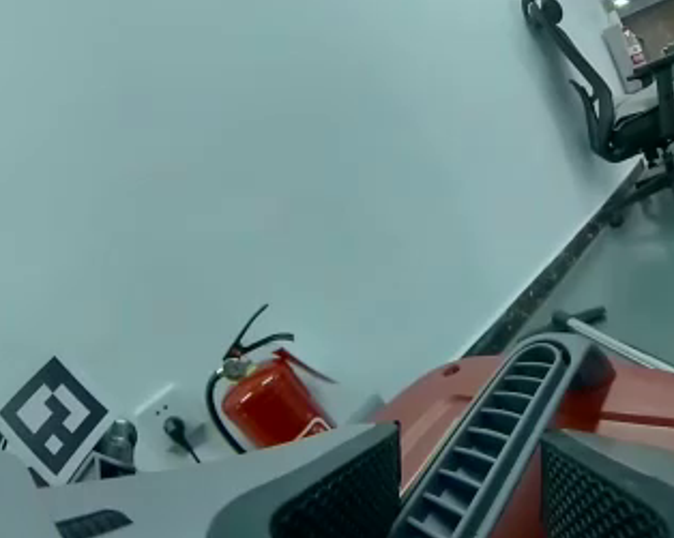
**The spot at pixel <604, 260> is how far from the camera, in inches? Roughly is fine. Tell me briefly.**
I'd say 36 inches.

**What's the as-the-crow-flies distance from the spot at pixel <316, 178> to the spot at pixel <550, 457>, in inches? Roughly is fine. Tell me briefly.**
Approximately 26 inches.

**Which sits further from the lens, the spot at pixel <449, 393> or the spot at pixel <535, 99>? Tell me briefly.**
It's the spot at pixel <535, 99>.

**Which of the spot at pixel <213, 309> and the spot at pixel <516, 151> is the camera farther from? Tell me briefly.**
The spot at pixel <516, 151> is more distant.

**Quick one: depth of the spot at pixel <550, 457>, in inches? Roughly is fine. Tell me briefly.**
Approximately 3 inches.

